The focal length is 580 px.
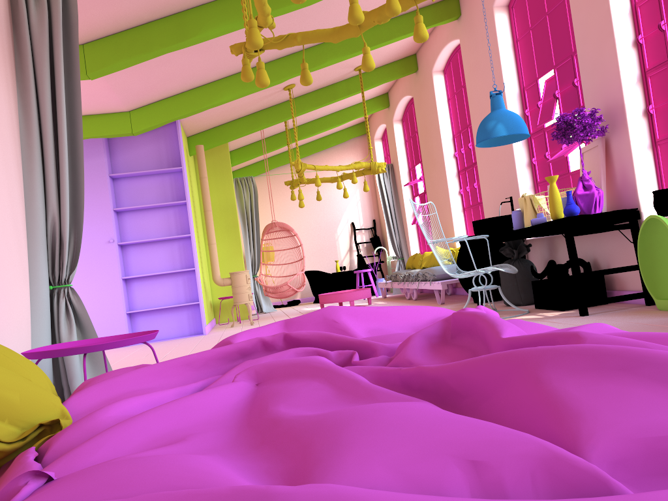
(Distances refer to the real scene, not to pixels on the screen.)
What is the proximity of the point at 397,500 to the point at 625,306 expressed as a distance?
4.97 m

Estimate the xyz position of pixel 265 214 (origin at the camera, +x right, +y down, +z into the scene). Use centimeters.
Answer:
(-160, -99, 1358)

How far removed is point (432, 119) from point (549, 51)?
3315mm

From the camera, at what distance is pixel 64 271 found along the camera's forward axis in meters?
3.38

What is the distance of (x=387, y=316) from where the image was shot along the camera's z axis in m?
2.09

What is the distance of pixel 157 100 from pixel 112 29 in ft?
6.83

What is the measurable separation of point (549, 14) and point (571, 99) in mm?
998

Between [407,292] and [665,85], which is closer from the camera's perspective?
[665,85]

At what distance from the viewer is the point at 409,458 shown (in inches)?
27.6

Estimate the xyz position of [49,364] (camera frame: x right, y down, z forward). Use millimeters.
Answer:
(-1570, 594, 3189)

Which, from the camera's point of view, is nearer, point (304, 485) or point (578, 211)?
point (304, 485)

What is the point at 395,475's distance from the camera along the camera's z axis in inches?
26.7

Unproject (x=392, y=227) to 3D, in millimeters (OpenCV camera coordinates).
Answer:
(1210, -605, 11994)

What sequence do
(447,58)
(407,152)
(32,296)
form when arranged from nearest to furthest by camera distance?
(32,296) → (447,58) → (407,152)

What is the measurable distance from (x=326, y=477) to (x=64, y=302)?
3.11 m

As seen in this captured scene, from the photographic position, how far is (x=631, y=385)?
84 cm

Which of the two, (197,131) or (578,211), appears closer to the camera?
(578,211)

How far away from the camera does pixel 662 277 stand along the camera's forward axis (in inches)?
178

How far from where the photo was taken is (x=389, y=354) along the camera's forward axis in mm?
1509

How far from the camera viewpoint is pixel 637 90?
488cm

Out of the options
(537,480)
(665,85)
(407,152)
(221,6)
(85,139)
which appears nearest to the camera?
(537,480)

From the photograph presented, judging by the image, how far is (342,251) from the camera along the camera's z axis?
1380cm

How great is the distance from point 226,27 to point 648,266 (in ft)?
13.8
